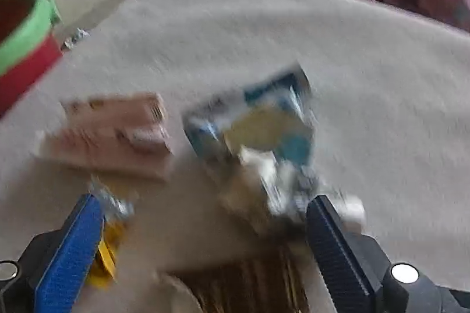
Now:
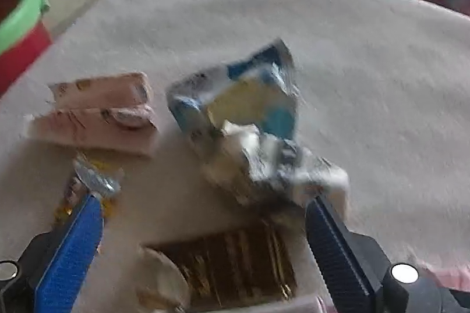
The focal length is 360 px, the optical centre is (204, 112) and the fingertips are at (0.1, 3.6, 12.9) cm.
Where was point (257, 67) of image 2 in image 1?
[274, 93]
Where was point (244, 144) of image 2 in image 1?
[262, 174]
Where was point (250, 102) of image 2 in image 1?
[267, 129]
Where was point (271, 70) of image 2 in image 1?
[289, 96]
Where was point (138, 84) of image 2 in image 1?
[153, 106]
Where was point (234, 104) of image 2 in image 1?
[252, 131]
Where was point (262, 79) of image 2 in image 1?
[280, 107]
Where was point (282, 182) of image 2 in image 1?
[298, 213]
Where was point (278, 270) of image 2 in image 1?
[292, 298]
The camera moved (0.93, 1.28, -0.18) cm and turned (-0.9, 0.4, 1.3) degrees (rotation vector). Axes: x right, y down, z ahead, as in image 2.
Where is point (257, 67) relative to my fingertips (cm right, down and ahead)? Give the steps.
Same point in image 1: (274, 93)
Lens distortion: small
Corrected for the turn = (274, 93) rotated by (0.9, -0.4, -1.3) degrees = (271, 86)
Disparity in y = 86 - 67 = 19 px
Pixels from centre = 86 - 112 = -26 px
Depth = (focal length * move down - pixels from centre * move ahead) / disparity = (360 * 1.28 - (-26) * (-0.18)) / 19 = (460.8 - 4.68) / 19 = 456.12 / 19 = 24.0 cm
Right of the camera = (x - centre x) * depth / focal length = (257 - 204) * 24.0 / 360 = 3.5 cm
Down from the camera = (y - centre y) * depth / focal length = (67 - 112) * 24.0 / 360 = -3.0 cm
Offset = (right, down, depth) - fingertips = (3.5, -3.0, 24.0) - (0.1, 3.6, 12.9) = (3.4, -6.6, 11.1) cm
Is that point where the fingertips would close? no
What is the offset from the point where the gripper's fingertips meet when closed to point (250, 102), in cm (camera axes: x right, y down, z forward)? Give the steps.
Same point in image 1: (267, 129)
Lens distortion: small
Corrected for the turn = (267, 129) rotated by (0.9, -0.4, -1.3) degrees = (265, 122)
Disparity in y = 122 - 102 = 20 px
Pixels from centre = 122 - 112 = 10 px
Depth = (focal length * move down - pixels from centre * move ahead) / disparity = (360 * 1.28 - 10 * (-0.18)) / 20 = (460.8 - (-1.8)) / 20 = 462.6 / 20 = 23.1 cm
Right of the camera = (x - centre x) * depth / focal length = (250 - 204) * 23.1 / 360 = 3.0 cm
Down from the camera = (y - centre y) * depth / focal length = (102 - 112) * 23.1 / 360 = -0.6 cm
Offset = (right, down, depth) - fingertips = (3.0, -0.6, 23.1) - (0.1, 3.6, 12.9) = (2.9, -4.2, 10.2) cm
Is that point where the fingertips would close? no
